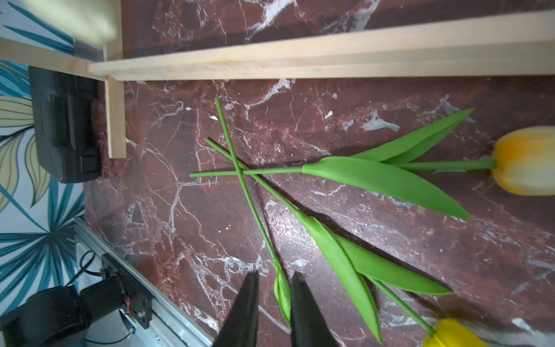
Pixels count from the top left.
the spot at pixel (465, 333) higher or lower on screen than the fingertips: lower
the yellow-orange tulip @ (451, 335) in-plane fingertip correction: 11.5 centimetres right and 5.6 centimetres down
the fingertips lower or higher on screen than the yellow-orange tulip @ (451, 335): higher
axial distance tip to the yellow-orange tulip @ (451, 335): 0.6 centimetres
